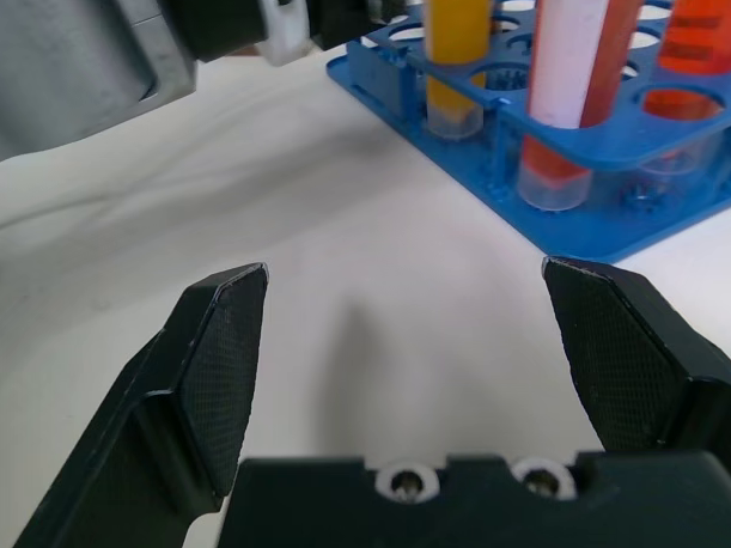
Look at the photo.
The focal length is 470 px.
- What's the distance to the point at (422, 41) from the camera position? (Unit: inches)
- It's 8.9 in away.
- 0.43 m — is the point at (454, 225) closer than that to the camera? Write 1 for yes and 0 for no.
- 1
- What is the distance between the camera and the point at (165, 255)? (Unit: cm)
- The depth is 19.9 cm.
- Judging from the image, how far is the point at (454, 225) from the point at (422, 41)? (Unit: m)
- It comes to 0.099 m.
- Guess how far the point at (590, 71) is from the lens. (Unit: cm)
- Maybe 13.8 cm.
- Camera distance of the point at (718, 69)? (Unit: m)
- 0.163 m, roughly.
